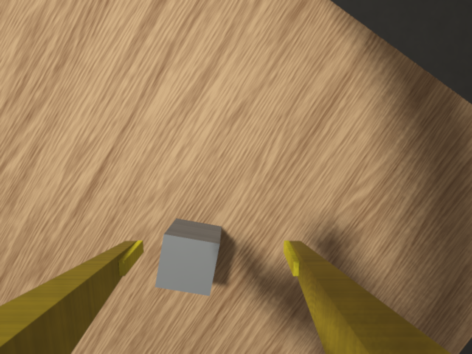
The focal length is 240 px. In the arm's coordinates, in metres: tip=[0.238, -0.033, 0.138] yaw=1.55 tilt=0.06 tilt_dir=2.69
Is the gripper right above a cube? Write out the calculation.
Cube: pixel (189, 257)
Going straight down, the gripper lands at: (222, 189)
Error right in the picture ≈ -0.030 m
Error up in the picture ≈ -0.055 m
Picture right, in the arm's axes = (cos(yaw), sin(yaw)) = (cos(1.55), sin(1.55)) = (0.021, 1.000)
Picture up, in the arm's axes = (-sin(yaw), cos(yaw)) = (-1.000, 0.021)
Move = error right × picture right + error up × picture up = -0.030 × (0.021, 1.000) + (-0.055) × (-1.000, 0.021) = (0.054, -0.031) m
Goal = tip + move = (0.238, -0.033) + (0.054, -0.031) = (0.292, -0.064) m
Distance to move = √(0.054² + (-0.031)²) = 0.062 m
Lined up (within 0.02 m)? 0.062 ≥ 0.02, so no
